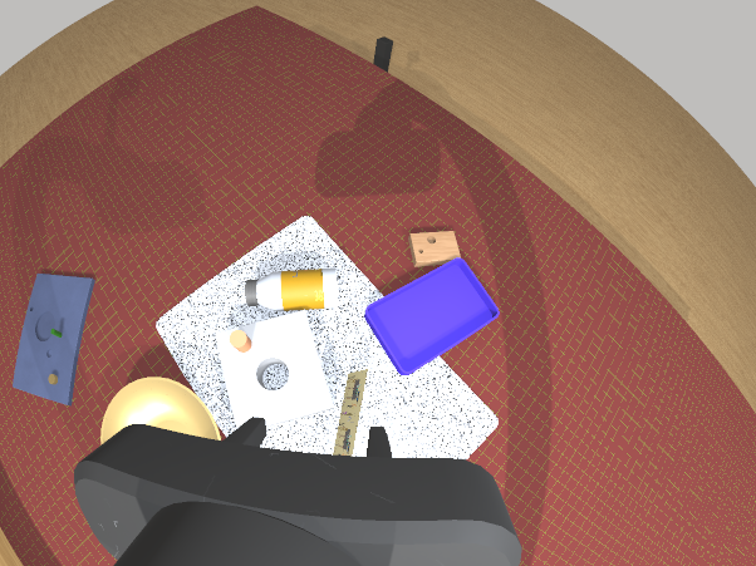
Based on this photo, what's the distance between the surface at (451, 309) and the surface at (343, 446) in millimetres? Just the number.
208

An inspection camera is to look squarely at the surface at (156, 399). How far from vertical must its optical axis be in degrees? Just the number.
44

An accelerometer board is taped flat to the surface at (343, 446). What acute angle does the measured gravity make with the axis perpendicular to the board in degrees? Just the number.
73

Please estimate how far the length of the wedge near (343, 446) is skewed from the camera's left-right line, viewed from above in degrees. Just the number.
80

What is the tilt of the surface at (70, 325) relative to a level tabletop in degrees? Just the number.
0

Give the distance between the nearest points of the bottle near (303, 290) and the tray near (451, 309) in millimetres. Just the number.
31

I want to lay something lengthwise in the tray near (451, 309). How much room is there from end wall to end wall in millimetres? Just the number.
140

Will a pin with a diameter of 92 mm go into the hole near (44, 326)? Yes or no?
No

